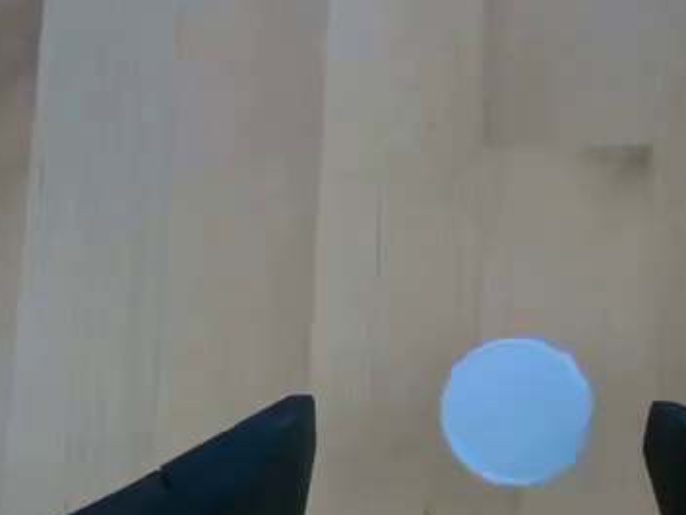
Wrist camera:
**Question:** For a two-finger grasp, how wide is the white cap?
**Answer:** 27 mm

